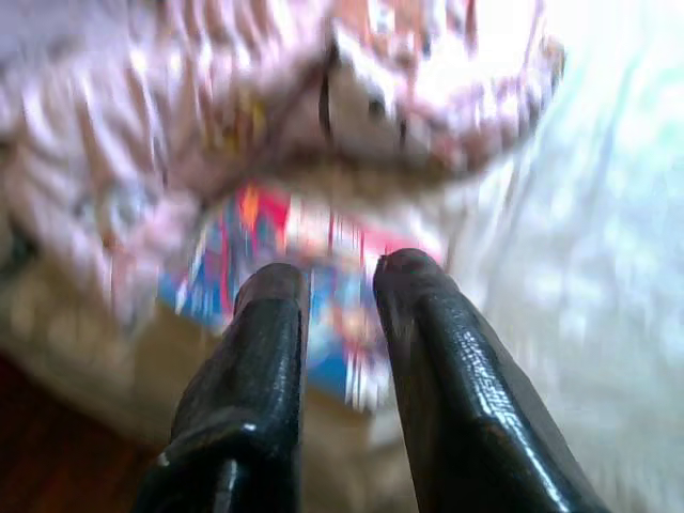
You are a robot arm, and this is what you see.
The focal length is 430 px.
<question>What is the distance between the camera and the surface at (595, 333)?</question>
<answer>approx. 355 mm</answer>
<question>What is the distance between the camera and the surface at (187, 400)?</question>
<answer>approx. 63 mm</answer>
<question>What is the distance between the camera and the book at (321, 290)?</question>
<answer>approx. 374 mm</answer>
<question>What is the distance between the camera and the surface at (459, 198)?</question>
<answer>approx. 437 mm</answer>
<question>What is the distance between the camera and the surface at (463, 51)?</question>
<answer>approx. 553 mm</answer>
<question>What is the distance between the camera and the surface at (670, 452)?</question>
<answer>approx. 306 mm</answer>
